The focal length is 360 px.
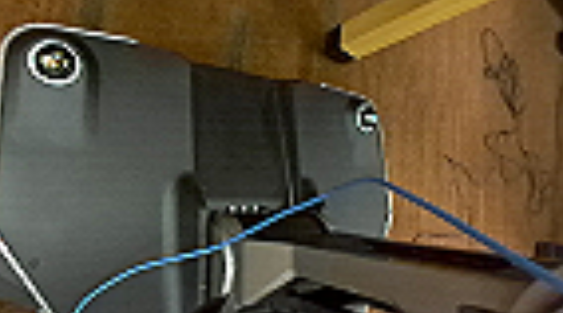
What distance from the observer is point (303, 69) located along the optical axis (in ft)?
3.328

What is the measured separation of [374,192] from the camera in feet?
2.333

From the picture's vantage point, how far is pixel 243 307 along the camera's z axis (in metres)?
0.401

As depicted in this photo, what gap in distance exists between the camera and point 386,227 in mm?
717

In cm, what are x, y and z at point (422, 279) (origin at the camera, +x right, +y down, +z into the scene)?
(9.2, 8.1, 23.5)

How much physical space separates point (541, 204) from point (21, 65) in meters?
2.104

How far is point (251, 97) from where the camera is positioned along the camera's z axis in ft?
2.083

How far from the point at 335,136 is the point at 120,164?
0.379 meters

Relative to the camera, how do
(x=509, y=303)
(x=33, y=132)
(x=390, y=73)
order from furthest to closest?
(x=390, y=73) > (x=33, y=132) > (x=509, y=303)

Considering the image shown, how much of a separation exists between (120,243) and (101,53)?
0.245 m

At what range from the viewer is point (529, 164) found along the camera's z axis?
67.88 inches

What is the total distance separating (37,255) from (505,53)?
1.956 meters

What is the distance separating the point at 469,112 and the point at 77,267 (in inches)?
58.85

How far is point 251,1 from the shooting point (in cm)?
94.0

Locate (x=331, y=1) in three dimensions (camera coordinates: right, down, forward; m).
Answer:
(0.151, -0.471, 1.095)

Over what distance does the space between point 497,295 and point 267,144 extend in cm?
45.9

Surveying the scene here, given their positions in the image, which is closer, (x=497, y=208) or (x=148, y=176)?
(x=148, y=176)

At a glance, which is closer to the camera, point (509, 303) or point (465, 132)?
point (509, 303)

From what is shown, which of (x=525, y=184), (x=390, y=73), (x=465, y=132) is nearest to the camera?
(x=390, y=73)

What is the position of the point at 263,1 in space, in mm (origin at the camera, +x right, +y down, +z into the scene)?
(-47, -412, 961)

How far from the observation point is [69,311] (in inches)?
15.46

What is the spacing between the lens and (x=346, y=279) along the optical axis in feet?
0.970
